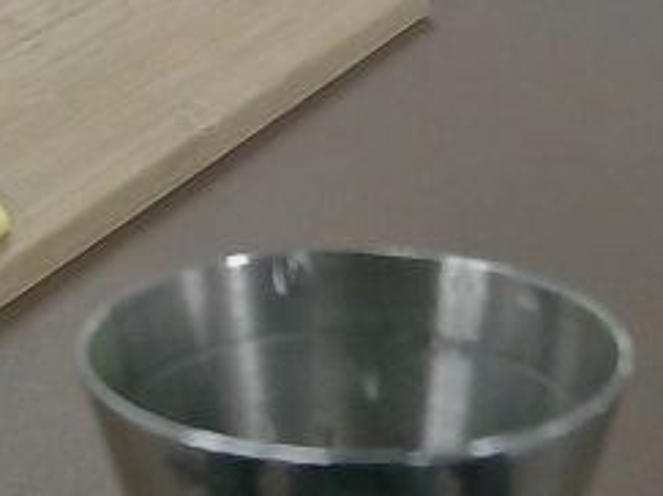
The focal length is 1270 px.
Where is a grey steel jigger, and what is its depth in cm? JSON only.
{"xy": [312, 470], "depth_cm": 9.9}
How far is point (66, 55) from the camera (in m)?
0.526
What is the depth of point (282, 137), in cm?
50.0
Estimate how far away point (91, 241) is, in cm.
44.2
